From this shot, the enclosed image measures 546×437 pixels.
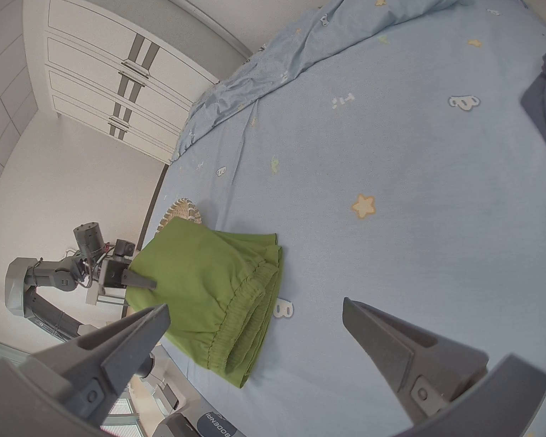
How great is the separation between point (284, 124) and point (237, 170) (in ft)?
0.58

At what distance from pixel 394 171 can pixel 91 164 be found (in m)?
3.06

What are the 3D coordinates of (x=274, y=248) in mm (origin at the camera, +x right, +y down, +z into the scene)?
(2, 51, 310)

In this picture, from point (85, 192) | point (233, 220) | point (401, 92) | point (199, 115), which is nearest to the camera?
point (401, 92)

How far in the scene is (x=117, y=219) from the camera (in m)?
2.17

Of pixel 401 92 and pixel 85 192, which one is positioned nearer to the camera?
pixel 401 92

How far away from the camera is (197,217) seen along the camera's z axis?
1.587 feet

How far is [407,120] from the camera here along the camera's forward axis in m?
0.24

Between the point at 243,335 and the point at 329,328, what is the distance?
0.13 m

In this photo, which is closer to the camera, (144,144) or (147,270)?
(147,270)

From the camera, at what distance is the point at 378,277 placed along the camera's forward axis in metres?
0.21

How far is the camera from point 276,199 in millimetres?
368

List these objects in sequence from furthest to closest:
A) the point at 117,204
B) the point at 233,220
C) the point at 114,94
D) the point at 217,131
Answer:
the point at 117,204 > the point at 114,94 > the point at 217,131 > the point at 233,220

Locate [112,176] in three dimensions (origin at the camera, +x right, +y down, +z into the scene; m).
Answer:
(-2.266, -0.608, 1.993)

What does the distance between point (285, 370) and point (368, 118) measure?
432mm

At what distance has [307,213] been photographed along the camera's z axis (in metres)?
0.31

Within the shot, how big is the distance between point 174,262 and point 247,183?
256 millimetres

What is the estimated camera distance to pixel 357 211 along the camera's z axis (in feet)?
0.84

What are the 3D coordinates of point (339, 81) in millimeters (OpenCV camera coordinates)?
(162, -315, 358)

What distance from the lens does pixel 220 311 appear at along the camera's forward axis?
25.7 centimetres

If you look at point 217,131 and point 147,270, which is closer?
point 147,270

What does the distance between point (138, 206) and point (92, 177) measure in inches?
32.35

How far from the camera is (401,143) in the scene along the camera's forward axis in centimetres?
23.7
